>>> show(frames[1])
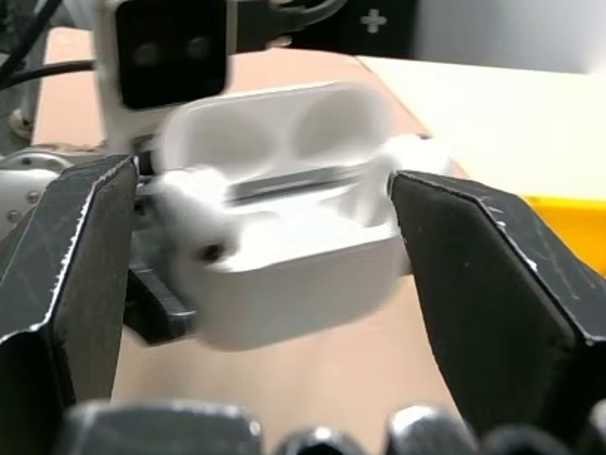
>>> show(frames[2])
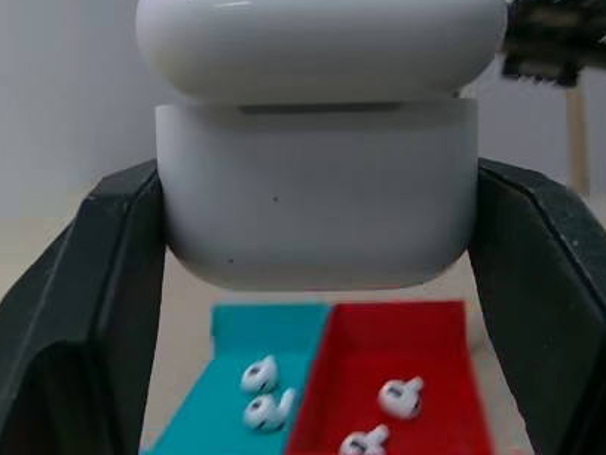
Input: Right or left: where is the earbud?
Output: right
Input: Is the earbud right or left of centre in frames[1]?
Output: left
